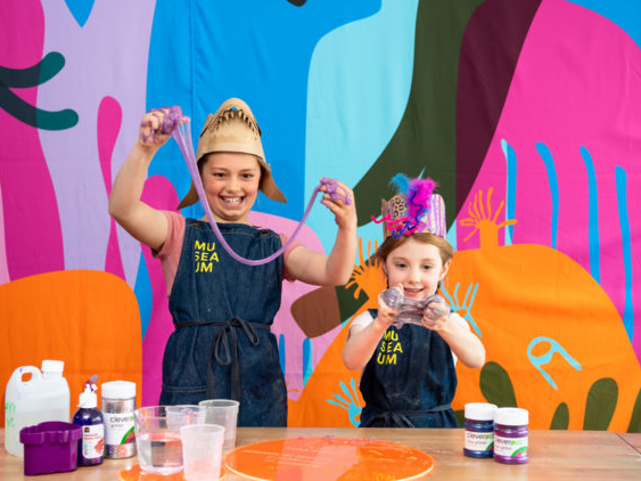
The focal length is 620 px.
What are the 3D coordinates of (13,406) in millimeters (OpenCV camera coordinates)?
(-634, 342, 1288)

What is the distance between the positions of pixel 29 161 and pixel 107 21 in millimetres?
731

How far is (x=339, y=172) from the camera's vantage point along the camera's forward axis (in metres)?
2.83

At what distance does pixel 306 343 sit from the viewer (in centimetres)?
280

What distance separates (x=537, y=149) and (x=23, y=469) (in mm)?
2388

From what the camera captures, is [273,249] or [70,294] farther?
[70,294]

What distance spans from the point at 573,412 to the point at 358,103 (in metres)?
1.69

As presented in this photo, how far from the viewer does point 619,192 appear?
279cm

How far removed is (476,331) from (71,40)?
2257 mm

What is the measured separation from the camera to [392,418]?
187 cm

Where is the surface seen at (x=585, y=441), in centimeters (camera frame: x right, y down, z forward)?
(61, 46, 143)

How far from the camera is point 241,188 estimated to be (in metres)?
2.01

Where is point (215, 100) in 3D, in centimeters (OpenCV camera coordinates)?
(-47, -63, 282)

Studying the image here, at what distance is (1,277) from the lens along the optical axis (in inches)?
111

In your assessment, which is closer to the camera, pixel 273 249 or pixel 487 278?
pixel 273 249

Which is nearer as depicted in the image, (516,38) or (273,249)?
(273,249)

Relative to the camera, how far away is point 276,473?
1177 mm

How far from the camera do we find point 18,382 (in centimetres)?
130

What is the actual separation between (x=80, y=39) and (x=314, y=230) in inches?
54.5

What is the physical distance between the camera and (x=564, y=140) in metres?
2.81

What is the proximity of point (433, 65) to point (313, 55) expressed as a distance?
1.79 ft
